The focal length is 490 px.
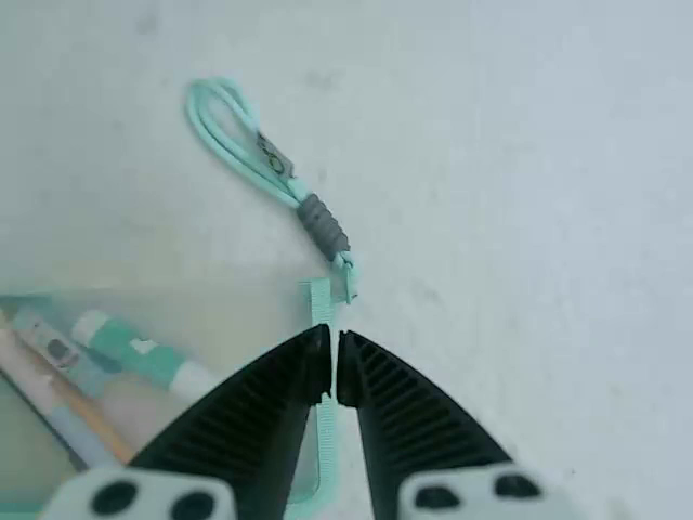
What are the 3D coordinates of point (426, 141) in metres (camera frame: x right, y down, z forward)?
(0.037, -0.064, 0.262)

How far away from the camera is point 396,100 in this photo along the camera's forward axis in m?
0.262

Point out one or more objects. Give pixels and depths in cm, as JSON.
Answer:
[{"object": "strap", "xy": [284, 187], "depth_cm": 26.4}, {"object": "teal tube", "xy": [135, 347], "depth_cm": 26.3}]

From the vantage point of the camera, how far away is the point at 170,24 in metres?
0.265

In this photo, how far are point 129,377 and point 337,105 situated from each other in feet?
0.603

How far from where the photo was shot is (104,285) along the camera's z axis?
0.265 m

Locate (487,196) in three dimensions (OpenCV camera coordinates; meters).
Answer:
(0.070, -0.034, 0.260)

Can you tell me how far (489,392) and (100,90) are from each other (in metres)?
0.265

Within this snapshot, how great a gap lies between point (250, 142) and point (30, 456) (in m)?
0.208

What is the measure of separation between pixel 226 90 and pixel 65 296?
141 mm

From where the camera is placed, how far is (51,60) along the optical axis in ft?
0.878

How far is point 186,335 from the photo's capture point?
0.263 meters

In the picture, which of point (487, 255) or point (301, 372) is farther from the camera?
point (487, 255)

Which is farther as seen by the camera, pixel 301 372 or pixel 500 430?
pixel 500 430

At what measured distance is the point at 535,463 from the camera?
0.831 ft

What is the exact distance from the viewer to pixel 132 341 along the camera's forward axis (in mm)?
263

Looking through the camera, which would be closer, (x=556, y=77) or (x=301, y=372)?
(x=301, y=372)

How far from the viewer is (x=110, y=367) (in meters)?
0.263
